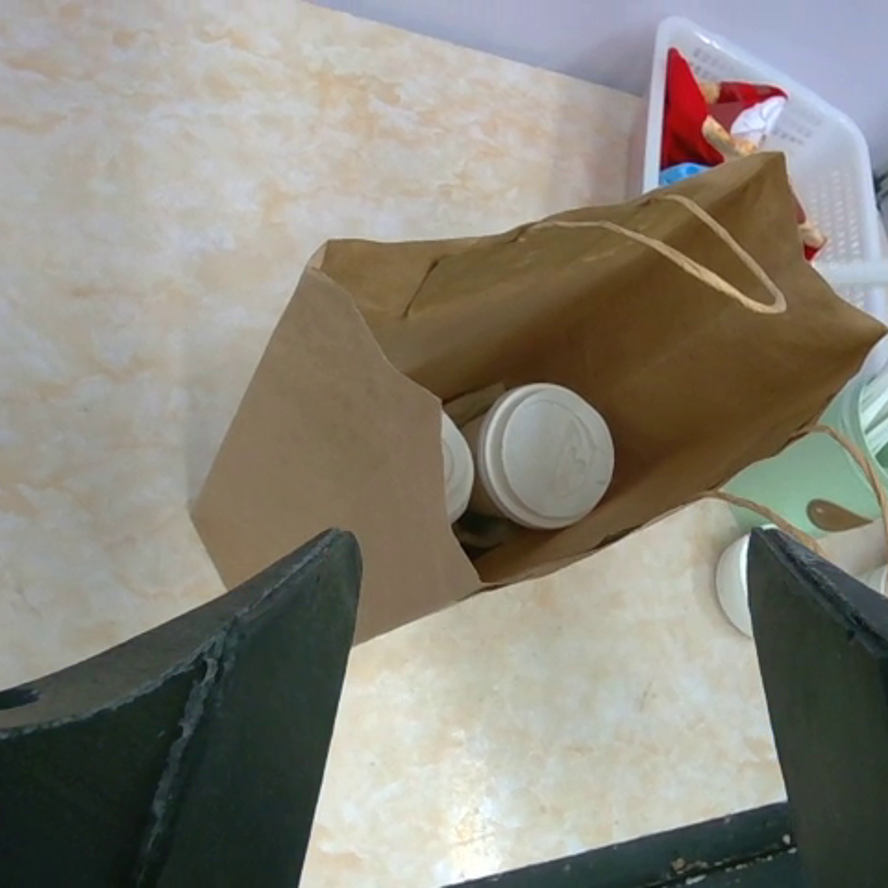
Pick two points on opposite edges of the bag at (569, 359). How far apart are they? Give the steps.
Physical size ≈ 34.1 cm
Endpoints: (200, 494), (812, 272)
Apparent size = sqrt((812 - 200)^2 + (494 - 272)^2) = 651 px
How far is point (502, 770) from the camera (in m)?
0.533
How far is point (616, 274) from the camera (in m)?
0.396
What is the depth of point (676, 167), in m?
0.684
